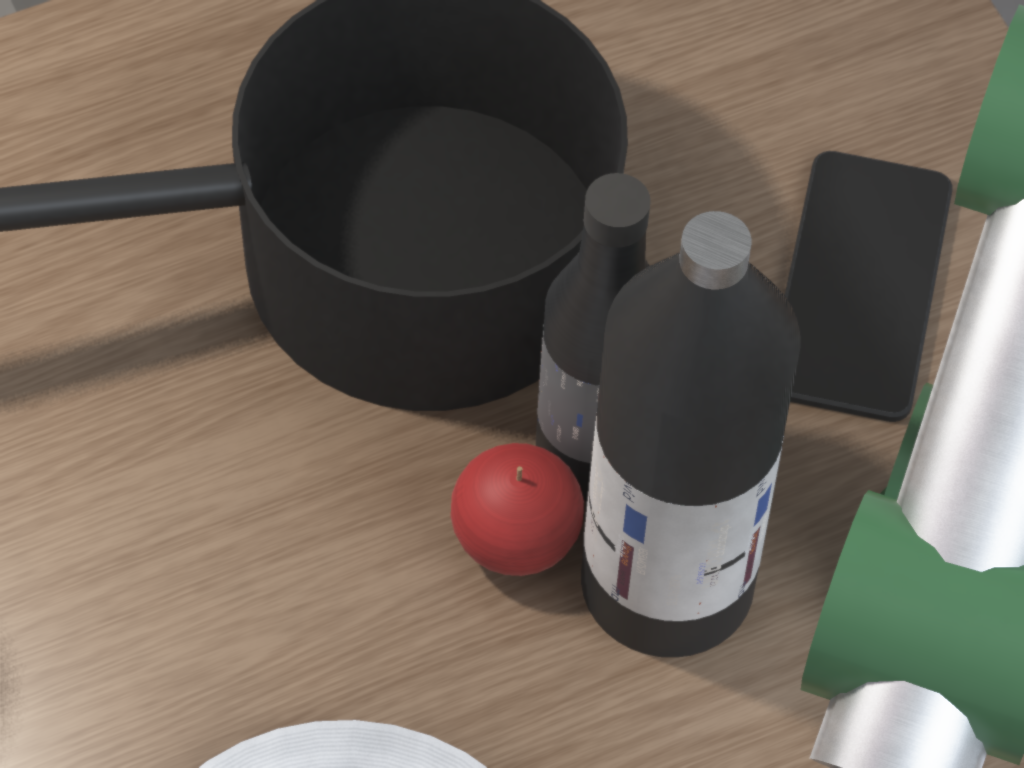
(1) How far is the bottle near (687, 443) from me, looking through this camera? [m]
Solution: 1.60
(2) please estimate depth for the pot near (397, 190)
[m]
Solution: 1.91
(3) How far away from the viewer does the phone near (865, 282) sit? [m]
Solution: 1.88
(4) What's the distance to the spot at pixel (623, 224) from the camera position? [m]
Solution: 1.63
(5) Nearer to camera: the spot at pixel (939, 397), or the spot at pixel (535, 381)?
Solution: spot at pixel (939, 397)
